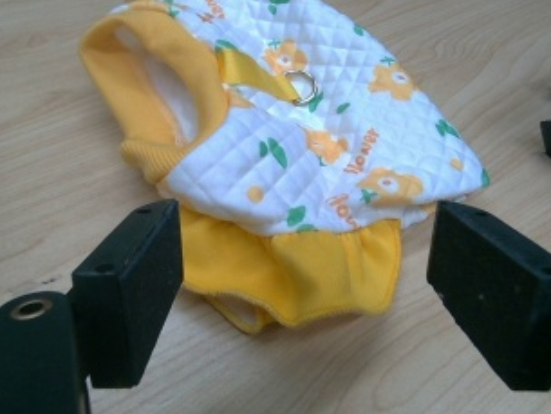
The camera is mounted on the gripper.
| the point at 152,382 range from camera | 13.9 cm |
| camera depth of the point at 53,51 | 24.4 cm |
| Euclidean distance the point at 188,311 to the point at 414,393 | 9.1 cm |
